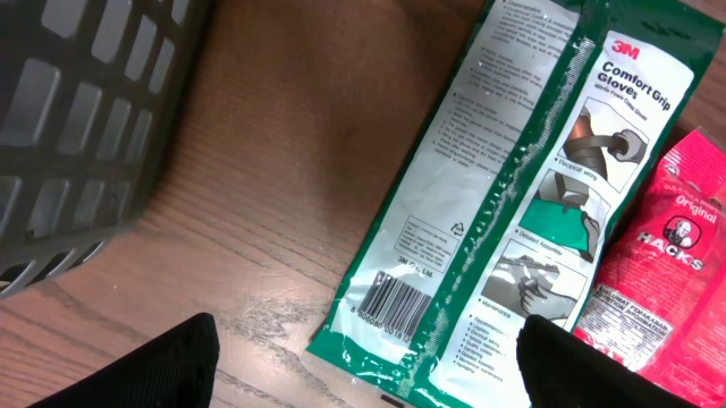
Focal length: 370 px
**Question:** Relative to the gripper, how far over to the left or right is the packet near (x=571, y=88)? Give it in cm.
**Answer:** Right by 12.1 cm.

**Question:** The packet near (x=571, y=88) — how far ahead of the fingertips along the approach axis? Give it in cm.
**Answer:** About 15.3 cm.

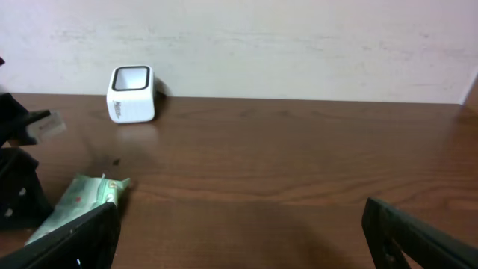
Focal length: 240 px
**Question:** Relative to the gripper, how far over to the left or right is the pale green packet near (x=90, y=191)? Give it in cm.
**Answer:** Left by 18.1 cm.

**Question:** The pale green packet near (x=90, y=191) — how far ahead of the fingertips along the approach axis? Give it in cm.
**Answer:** About 16.6 cm.

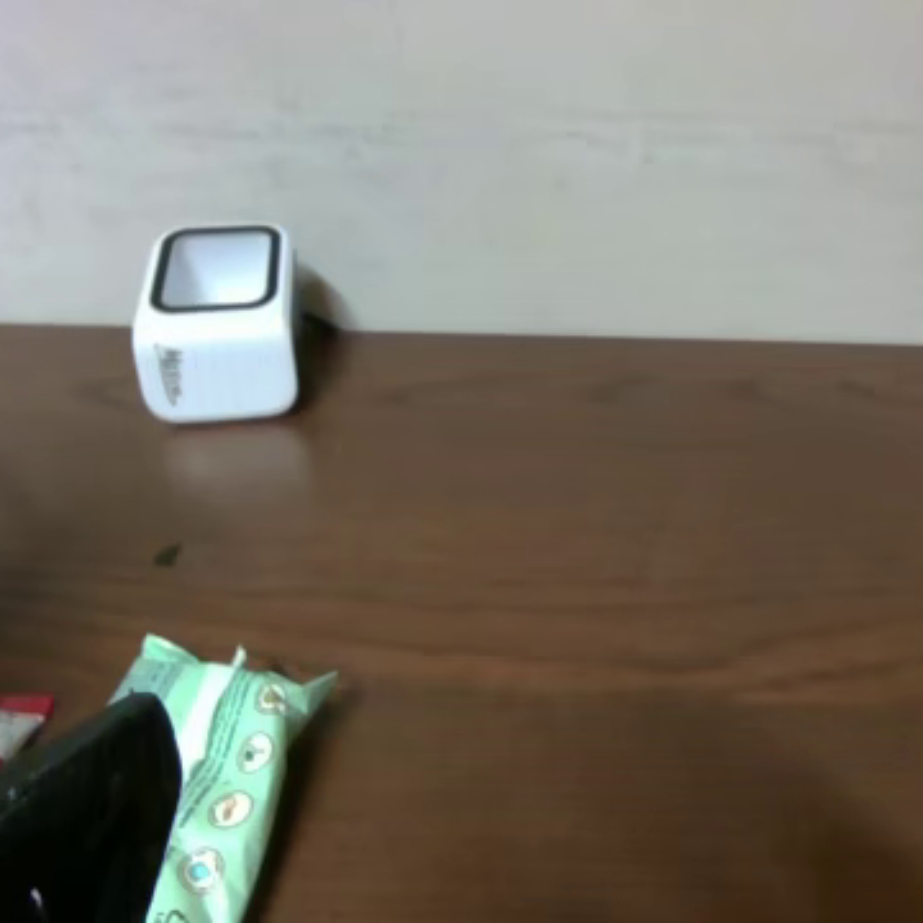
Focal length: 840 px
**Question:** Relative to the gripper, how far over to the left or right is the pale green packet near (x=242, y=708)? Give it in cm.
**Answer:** Left by 10.8 cm.

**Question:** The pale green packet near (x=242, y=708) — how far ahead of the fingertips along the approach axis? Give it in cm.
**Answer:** About 13.4 cm.

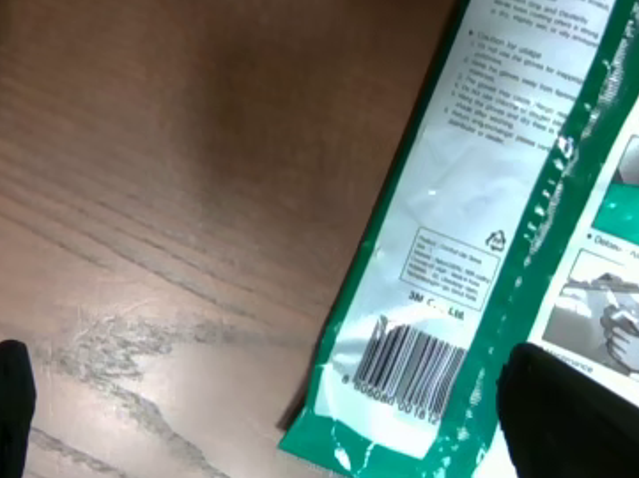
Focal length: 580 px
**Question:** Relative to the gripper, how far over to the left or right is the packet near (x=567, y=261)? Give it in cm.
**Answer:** Right by 11.5 cm.

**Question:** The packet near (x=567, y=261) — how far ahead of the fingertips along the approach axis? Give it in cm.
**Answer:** About 10.8 cm.

